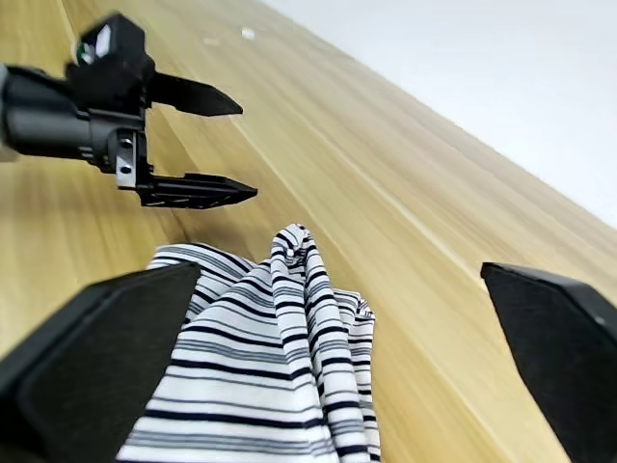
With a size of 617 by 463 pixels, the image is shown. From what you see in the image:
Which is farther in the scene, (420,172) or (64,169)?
(420,172)

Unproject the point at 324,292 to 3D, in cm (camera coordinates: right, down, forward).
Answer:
(0.6, 3.6, 23.9)

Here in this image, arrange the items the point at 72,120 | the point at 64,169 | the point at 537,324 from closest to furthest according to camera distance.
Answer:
the point at 537,324 → the point at 72,120 → the point at 64,169

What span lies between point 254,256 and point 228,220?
0.050 m

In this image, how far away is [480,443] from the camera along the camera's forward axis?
20.9 cm

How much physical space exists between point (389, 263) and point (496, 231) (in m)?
0.211

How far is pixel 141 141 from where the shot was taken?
20.8cm

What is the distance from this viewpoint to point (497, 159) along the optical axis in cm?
58.4

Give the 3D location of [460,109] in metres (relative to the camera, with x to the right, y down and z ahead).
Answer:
(0.310, -0.302, 0.638)

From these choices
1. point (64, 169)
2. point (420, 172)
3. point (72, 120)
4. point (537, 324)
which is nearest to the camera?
point (537, 324)

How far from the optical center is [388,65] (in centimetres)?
72.5

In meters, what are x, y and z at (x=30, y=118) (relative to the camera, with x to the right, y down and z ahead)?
(-0.182, -0.082, 0.182)

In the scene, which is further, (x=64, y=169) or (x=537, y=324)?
(x=64, y=169)

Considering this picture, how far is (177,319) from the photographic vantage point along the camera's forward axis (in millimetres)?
80

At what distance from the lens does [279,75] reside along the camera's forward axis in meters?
0.566

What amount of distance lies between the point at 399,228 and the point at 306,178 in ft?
0.449

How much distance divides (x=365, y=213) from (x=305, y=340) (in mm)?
209

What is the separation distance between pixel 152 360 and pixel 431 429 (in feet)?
0.687

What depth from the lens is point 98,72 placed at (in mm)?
179

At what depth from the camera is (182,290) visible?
8.2cm

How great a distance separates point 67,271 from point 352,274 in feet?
0.759

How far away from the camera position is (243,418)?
0.561ft

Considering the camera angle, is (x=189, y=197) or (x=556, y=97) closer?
(x=189, y=197)
